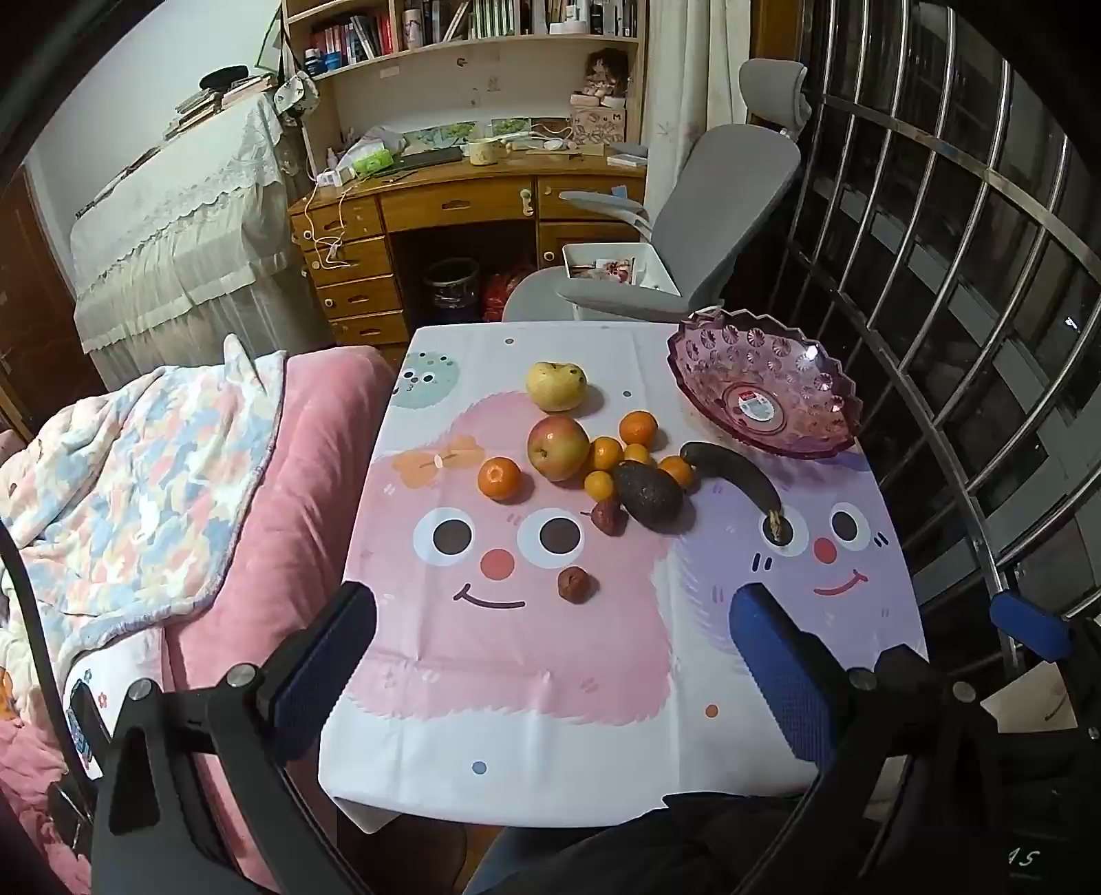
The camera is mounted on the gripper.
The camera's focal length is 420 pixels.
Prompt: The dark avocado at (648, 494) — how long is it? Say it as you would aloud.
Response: Eight centimetres.

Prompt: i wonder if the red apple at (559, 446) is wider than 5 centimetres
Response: Yes.

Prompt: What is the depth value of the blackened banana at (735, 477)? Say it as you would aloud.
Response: Forty-six centimetres.

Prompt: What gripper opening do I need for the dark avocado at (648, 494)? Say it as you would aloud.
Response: Six centimetres.

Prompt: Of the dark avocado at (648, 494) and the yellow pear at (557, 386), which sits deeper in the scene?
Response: The yellow pear.

